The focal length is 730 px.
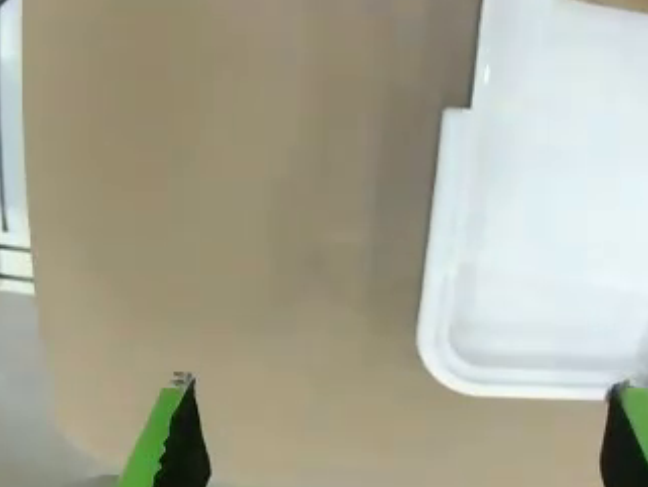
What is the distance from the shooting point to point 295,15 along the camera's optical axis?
1.305 ft

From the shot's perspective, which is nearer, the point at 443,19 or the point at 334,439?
the point at 443,19

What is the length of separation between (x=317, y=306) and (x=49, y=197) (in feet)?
0.61

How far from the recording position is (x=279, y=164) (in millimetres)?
432

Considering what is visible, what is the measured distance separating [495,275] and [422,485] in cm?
18.3

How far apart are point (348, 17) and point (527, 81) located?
0.352ft

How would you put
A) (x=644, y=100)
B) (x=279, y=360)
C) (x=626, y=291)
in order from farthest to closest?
(x=279, y=360), (x=626, y=291), (x=644, y=100)

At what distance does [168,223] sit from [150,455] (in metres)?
0.35

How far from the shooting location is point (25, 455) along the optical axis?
166.1 centimetres

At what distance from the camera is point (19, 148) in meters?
0.59

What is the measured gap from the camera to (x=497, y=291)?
43.8cm

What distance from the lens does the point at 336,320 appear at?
468 millimetres

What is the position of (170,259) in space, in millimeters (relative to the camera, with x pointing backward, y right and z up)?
(-460, -98, -11)

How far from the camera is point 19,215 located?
2.009 ft

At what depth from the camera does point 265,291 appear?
1.522 ft

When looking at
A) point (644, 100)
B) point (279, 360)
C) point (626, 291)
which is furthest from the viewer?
point (279, 360)

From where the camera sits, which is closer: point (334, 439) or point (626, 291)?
point (626, 291)

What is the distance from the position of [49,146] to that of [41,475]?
4.915 feet

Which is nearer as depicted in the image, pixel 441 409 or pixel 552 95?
pixel 552 95

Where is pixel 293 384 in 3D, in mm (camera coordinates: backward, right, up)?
(-489, -21, -95)

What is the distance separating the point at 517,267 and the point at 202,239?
0.19 meters

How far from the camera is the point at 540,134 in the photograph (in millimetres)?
403

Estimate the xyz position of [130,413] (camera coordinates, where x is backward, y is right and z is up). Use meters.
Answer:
(-0.509, -0.140, -0.123)
